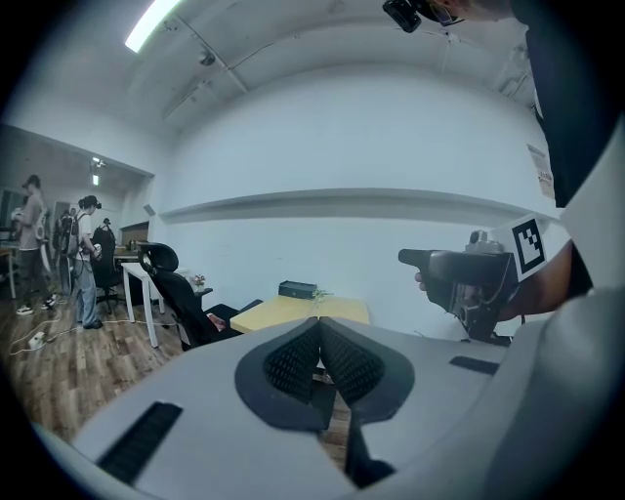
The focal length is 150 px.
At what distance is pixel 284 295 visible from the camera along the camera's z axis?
987mm

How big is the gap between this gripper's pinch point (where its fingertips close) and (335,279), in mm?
974

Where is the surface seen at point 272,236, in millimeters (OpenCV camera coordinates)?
(-346, -96, 1210)

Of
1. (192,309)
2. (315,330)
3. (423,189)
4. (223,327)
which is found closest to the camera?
(315,330)

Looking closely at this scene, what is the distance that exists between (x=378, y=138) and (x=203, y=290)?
185.5cm

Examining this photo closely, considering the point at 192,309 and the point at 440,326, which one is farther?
the point at 440,326

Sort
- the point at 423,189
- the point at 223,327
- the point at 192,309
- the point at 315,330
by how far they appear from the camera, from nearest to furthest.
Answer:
the point at 315,330 < the point at 192,309 < the point at 423,189 < the point at 223,327

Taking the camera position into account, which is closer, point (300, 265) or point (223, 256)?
point (300, 265)

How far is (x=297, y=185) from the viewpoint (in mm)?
1000

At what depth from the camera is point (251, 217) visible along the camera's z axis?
128.0 centimetres

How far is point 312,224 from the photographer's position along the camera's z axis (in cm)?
112.9

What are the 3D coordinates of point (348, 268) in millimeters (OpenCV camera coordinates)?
(244, 143, 1038)

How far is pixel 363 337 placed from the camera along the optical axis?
0.077m

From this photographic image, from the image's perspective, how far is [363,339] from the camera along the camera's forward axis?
0.075 metres

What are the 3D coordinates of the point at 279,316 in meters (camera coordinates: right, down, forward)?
(-0.169, 0.338, 0.677)

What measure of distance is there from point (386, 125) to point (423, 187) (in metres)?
0.552

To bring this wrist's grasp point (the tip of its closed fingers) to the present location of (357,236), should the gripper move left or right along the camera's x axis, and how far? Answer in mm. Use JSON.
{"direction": "right", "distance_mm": 307}

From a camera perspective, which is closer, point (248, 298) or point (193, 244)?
point (248, 298)

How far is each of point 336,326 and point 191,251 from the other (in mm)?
2061

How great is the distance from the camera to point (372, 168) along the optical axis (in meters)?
0.871

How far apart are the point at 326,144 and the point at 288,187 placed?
43.5 centimetres

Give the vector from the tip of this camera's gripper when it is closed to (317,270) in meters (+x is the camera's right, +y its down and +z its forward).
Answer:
(0.020, 0.110, 0.985)

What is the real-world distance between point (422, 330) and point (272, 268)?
1272 millimetres

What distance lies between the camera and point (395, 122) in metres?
0.826

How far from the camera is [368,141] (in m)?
0.881

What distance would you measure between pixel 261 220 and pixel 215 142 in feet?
3.960

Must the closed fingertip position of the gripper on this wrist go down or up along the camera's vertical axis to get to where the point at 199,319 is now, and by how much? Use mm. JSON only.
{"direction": "down", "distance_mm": 339}
